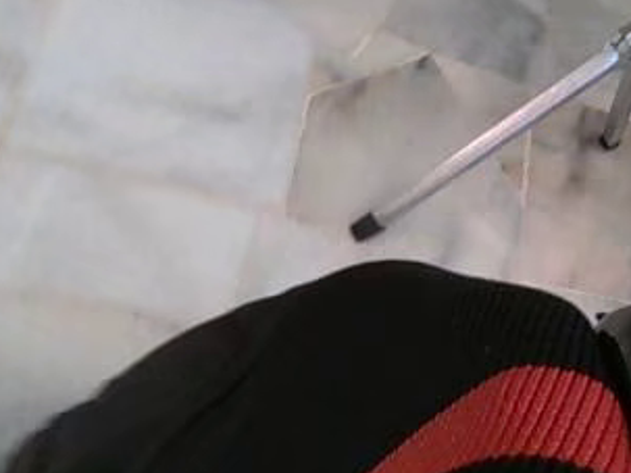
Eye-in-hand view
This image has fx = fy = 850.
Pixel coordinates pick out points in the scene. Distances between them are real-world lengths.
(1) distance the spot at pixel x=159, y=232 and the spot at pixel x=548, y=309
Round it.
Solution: About 80cm, straight-line.
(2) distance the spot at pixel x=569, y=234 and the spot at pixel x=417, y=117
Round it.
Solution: About 25cm, straight-line.
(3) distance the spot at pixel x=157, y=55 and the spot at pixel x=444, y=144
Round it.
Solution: About 35cm, straight-line.
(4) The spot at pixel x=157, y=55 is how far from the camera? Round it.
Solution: 94cm or so.
